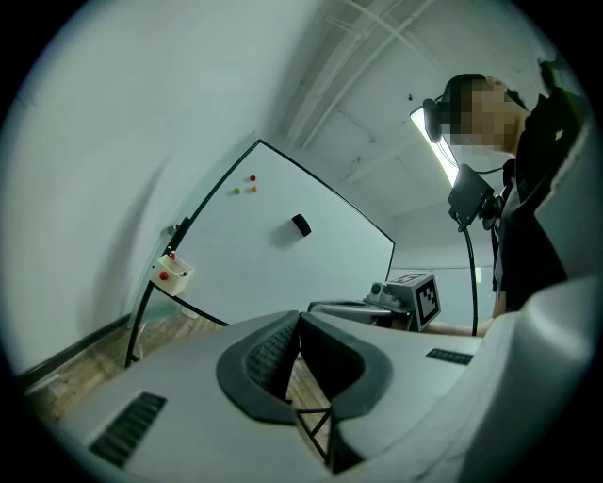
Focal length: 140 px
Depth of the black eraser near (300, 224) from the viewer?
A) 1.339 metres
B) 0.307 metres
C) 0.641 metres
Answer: C
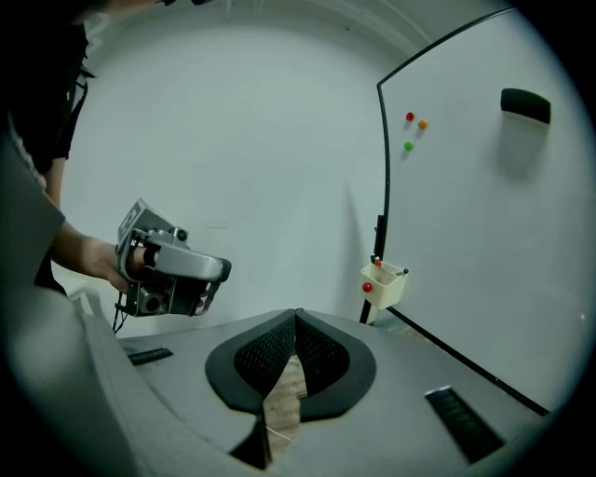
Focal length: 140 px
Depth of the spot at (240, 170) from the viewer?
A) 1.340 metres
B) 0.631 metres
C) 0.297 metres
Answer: B
